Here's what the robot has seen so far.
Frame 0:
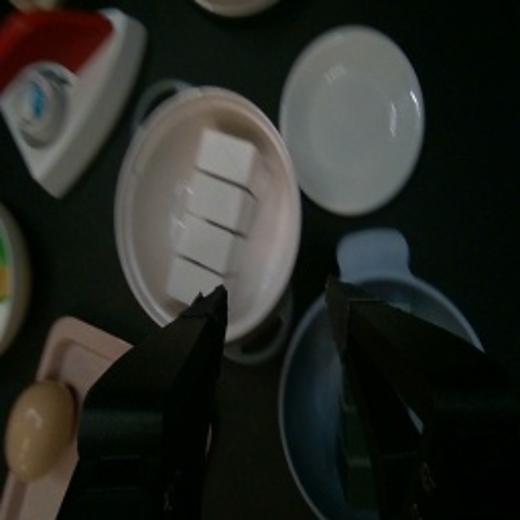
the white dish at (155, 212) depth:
9.4 inches
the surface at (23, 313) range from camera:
11.1 inches
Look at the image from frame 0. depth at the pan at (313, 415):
9.4 inches
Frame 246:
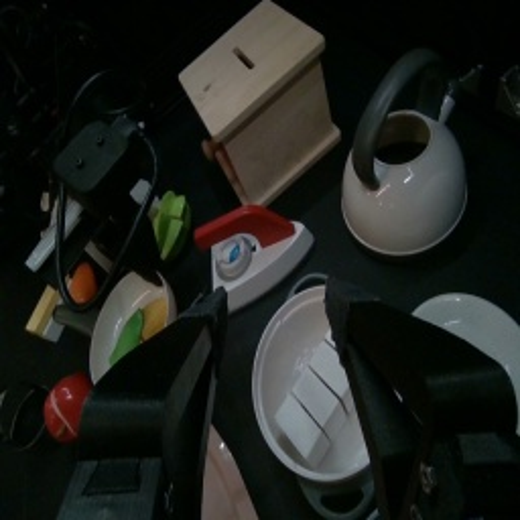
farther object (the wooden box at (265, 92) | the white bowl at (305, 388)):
the wooden box
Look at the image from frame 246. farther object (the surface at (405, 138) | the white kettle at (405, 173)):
the surface at (405, 138)
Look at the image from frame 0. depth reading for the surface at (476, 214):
9.2 inches
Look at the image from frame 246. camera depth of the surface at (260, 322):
15.0 inches
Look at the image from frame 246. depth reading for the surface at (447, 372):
3.0 inches
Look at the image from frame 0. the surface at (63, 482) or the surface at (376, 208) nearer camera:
the surface at (376, 208)
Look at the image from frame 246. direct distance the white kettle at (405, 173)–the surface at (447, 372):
11.0 inches
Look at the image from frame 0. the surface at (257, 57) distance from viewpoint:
10.6 inches
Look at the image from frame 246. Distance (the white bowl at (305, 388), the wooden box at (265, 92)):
10.4 inches
